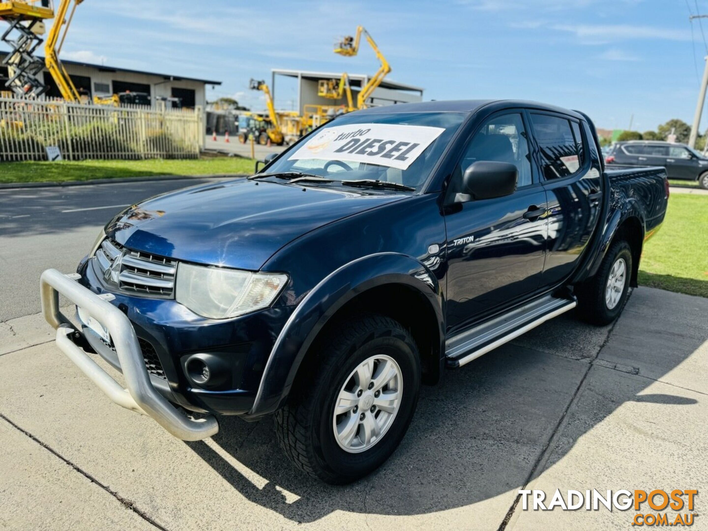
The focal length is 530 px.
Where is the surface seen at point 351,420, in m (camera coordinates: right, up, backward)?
(-0.01, -0.71, -2.46)

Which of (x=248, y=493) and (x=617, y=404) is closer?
(x=248, y=493)

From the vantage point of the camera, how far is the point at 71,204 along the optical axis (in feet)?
33.0

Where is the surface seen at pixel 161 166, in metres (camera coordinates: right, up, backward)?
(-6.62, 3.43, -18.39)

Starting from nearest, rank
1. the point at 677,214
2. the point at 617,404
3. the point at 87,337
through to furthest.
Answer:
1. the point at 87,337
2. the point at 617,404
3. the point at 677,214

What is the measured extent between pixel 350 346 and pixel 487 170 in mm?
1223

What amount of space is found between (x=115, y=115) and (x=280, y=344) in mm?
20040

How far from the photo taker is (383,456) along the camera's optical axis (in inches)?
103

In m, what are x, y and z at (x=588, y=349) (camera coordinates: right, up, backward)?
(1.87, -0.67, -4.27)

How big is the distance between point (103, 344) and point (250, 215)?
3.04 feet

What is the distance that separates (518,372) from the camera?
378 centimetres

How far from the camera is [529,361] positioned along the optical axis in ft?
13.1

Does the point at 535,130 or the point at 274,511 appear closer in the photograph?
the point at 274,511

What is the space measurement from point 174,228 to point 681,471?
9.17 feet

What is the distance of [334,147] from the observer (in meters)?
3.50

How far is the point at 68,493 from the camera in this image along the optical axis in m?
2.38

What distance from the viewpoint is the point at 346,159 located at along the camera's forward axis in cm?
330

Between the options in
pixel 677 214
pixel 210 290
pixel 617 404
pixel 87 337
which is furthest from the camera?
pixel 677 214

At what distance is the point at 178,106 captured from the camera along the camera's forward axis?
105 feet

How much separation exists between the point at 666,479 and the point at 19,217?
9.19 metres

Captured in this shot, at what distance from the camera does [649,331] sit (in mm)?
4758

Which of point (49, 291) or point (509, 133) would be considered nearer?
point (49, 291)

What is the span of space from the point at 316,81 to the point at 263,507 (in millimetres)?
58603
